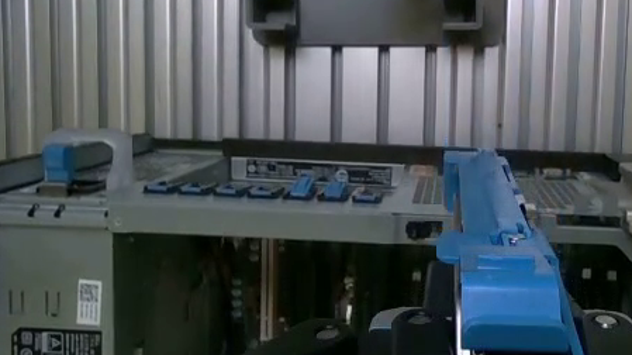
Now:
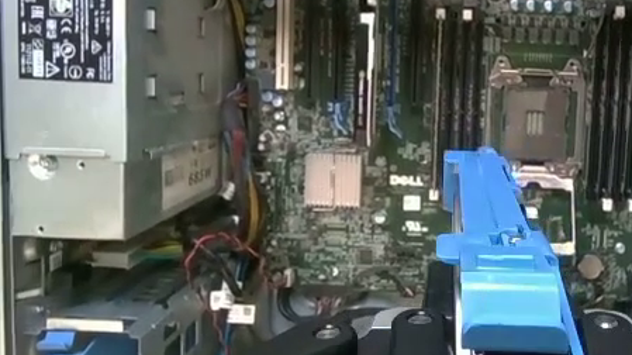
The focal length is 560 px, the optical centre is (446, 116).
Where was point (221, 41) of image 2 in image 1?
[207, 307]
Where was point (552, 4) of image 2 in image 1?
hidden
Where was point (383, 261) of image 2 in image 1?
out of view
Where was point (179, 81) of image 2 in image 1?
out of view
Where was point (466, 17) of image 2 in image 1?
hidden
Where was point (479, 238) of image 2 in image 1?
moved
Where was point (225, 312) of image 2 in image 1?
out of view
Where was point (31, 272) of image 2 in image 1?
out of view
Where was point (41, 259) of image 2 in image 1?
out of view
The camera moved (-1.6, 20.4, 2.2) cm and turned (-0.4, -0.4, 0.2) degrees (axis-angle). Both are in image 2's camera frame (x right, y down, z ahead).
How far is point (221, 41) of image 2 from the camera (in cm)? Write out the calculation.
In image 1: (207, 307)
Lens distortion: small
Corrected for the turn = (207, 307) rotated by (0.4, 0.4, -0.2) degrees = (213, 303)
Disparity in y = 303 - 41 = 262 px
Pixels from centre = 303 - 116 = 187 px
Depth = (focal length * move down - pixels from centre * move ahead) / disparity = (560 * 20.4 - 187 * 2.2) / 262 = (11424 - 411.4) / 262 = 11012.6 / 262 = 42.0 cm
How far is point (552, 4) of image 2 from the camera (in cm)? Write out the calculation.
In image 1: hidden, so can't triangulate
Estimated depth ≈ 44.0 cm
